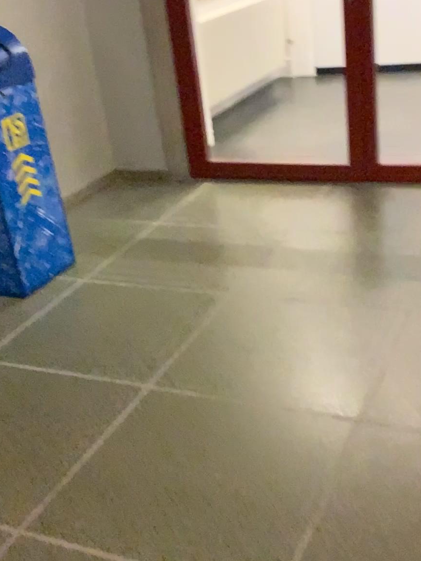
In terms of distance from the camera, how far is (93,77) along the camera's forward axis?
177 inches

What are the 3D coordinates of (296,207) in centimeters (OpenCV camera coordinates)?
(45, -38, 402)

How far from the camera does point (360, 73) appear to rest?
12.3ft

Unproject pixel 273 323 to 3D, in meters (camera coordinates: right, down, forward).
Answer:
(0.24, 0.16, 2.86)

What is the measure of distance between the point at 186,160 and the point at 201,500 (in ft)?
8.78

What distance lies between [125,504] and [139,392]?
523mm

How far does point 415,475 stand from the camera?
202 centimetres

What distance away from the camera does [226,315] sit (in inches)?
116

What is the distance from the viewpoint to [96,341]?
2.89 meters

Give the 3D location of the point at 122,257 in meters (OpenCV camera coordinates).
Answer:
(-0.41, -0.11, 3.61)

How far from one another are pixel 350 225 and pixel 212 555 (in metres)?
2.15

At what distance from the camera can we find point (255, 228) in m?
3.78

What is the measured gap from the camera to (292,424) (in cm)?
229

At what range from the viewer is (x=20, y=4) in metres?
3.87

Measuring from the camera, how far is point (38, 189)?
11.0 feet
